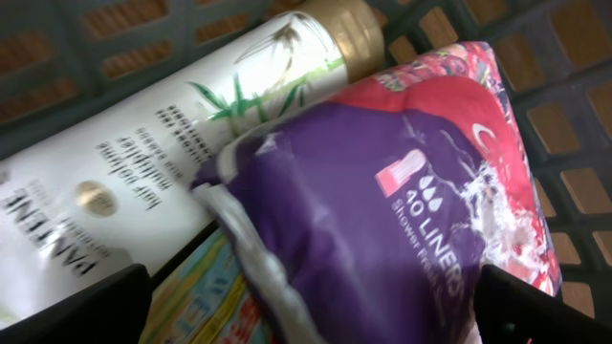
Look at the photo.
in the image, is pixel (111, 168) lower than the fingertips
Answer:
No.
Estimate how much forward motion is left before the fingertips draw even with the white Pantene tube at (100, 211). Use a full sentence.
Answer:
For the fingertips to be even with the white Pantene tube at (100, 211), the arm must advance 0.010 m.
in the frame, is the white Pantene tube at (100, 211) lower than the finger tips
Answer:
No.
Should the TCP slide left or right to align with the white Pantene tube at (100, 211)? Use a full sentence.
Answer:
The white Pantene tube at (100, 211) is positioned to the gripper's left.
